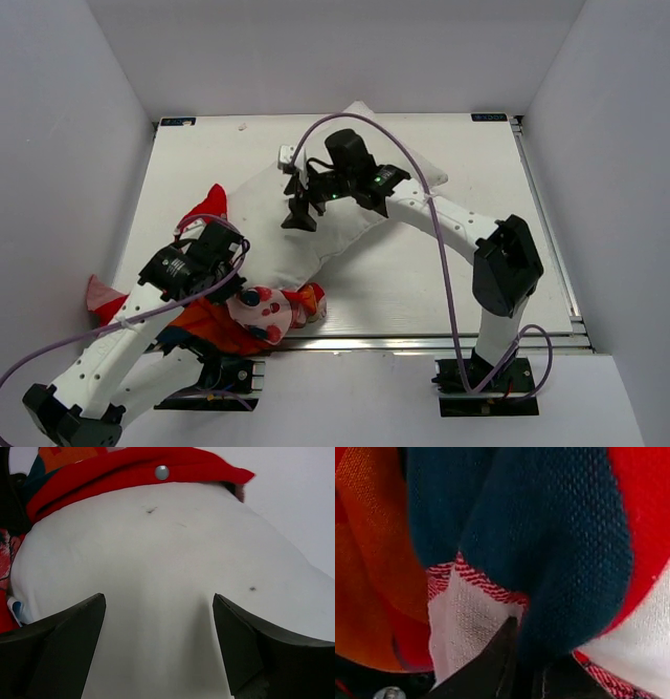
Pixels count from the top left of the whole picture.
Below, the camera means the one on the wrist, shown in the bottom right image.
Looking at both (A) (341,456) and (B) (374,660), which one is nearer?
(A) (341,456)

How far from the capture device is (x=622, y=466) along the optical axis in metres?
0.10

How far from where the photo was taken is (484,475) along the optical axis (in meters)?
0.14

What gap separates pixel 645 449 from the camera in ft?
0.33

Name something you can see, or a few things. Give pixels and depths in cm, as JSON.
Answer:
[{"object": "pillowcase", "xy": [535, 503], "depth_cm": 11.4}]

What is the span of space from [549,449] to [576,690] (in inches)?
2.16

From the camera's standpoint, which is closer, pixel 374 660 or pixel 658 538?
pixel 658 538

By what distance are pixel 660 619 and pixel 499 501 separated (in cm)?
6.1

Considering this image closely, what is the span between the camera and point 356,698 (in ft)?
1.02

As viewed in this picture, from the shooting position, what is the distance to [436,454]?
0.482 feet

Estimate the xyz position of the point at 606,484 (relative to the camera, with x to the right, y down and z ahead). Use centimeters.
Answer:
(2.4, -2.0, 10.5)

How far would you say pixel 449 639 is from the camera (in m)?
0.15

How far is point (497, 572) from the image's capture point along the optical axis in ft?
0.43

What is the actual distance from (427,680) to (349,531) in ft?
0.42

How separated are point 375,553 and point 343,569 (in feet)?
0.08

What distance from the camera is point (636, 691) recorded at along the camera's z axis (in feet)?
0.50

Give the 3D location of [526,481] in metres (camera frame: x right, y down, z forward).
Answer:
(0.006, -0.022, 0.114)

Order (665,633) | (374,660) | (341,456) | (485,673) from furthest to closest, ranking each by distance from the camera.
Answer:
(374,660) > (341,456) > (665,633) > (485,673)
